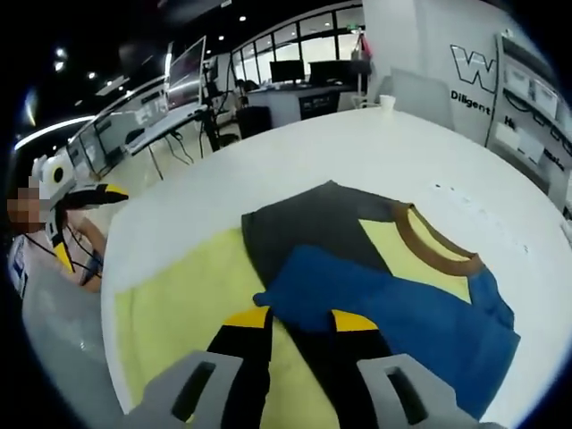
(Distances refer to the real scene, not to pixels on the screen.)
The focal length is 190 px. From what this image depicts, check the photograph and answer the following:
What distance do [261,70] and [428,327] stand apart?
590.6cm

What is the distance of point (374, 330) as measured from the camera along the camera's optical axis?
77 millimetres

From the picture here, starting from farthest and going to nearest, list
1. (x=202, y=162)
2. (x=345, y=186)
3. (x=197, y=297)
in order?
(x=202, y=162)
(x=345, y=186)
(x=197, y=297)

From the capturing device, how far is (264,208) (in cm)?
22.9

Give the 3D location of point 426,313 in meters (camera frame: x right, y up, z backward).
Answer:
(0.116, -0.081, -0.126)

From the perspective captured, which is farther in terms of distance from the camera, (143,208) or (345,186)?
(143,208)

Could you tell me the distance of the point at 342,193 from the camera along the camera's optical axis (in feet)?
0.839

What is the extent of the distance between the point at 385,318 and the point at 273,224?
0.154 meters

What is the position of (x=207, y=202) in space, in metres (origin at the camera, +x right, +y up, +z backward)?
(-0.150, 0.035, -0.293)

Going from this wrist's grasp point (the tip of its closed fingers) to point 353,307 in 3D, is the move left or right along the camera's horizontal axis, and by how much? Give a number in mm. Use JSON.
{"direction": "right", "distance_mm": 36}

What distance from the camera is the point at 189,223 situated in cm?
25.9

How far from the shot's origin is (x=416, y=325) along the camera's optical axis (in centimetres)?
12.1

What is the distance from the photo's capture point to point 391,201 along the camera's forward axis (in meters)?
0.240

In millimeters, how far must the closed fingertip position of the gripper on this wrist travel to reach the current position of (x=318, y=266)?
54

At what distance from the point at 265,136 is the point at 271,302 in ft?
1.536

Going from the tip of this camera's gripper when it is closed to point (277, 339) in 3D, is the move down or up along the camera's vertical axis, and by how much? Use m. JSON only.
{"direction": "down", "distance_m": 0.042}

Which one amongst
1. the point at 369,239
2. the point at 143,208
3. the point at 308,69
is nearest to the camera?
the point at 369,239

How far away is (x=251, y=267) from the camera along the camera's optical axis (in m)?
0.192

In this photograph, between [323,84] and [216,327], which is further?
[323,84]

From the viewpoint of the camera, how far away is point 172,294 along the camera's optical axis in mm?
172

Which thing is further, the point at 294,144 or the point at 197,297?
the point at 294,144

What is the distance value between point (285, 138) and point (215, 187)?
0.236 metres

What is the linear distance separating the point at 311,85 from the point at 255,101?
0.876 metres

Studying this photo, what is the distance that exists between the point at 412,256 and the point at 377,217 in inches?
2.69

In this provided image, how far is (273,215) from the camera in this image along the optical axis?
224mm

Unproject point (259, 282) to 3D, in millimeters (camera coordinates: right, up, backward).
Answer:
(-37, -59, -179)

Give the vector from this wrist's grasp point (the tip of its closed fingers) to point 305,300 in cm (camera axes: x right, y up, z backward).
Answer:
(-0.4, -1.2, -2.7)
